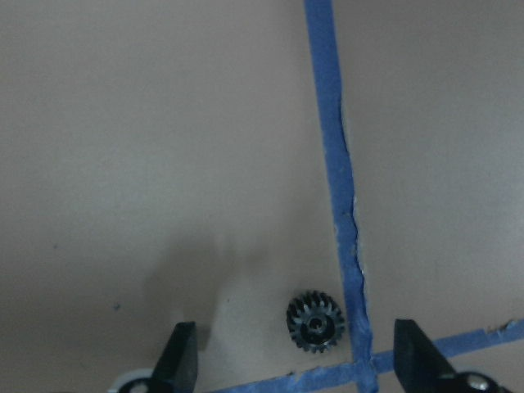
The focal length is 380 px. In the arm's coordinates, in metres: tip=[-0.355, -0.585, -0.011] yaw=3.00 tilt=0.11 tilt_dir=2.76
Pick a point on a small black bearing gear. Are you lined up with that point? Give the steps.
Small black bearing gear: pixel (316, 322)
Going straight down, the gripper lands at: (293, 334)
Gap right in the picture ~ 0.008 m
Gap up in the picture ~ 0.009 m
Picture right, in the arm's axes = (cos(yaw), sin(yaw)) = (cos(3.00), sin(3.00)) = (-0.990, 0.141)
Picture up, in the arm's axes = (-sin(yaw), cos(yaw)) = (-0.141, -0.990)
Move = gap right * picture right + gap up * picture up = 0.008 * (-0.990, 0.141) + 0.009 * (-0.141, -0.990) = (-0.009, -0.008) m
New position = tip + move = (-0.355, -0.585) + (-0.009, -0.008) = (-0.364, -0.593) m
Distance to move = sqrt((-0.009)**2 + (-0.008)**2) = 0.012 m
Lined up (within 0.02 m)? 0.012 < 0.02, so yes
